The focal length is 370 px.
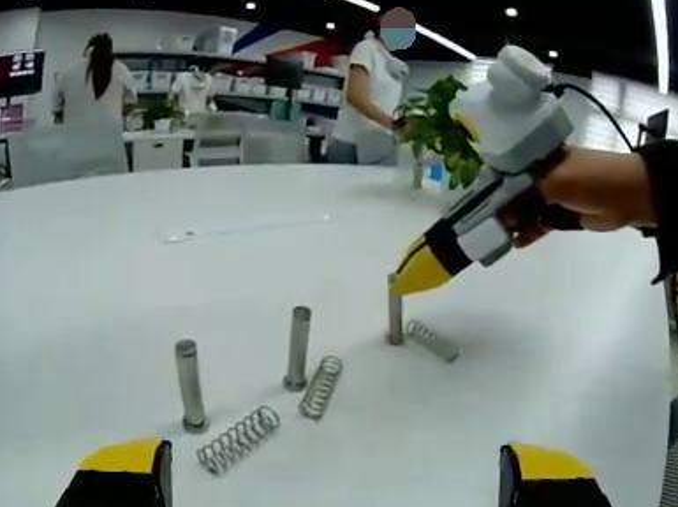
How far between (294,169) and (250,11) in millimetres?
5285

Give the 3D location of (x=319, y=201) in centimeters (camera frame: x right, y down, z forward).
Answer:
(-4.1, -11.0, 78.6)

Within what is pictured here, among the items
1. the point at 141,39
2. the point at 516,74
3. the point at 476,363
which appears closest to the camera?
the point at 516,74

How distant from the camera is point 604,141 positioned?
3.962m

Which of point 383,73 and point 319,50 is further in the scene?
point 319,50

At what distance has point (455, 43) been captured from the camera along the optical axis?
5.096 meters

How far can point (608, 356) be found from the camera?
309 millimetres

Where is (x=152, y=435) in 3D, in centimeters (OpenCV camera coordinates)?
(-10.8, 10.3, 17.6)

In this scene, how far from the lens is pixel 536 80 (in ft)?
0.644

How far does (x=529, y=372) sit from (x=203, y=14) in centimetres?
613.2

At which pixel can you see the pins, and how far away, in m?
[191, 386], 0.177 m

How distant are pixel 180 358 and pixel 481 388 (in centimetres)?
21.4

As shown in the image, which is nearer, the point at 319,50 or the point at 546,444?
the point at 546,444

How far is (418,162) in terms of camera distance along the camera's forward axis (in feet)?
3.414

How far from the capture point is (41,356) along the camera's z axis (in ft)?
0.690

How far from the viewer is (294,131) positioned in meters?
2.951

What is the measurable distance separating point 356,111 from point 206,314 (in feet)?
4.722

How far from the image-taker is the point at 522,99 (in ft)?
0.669
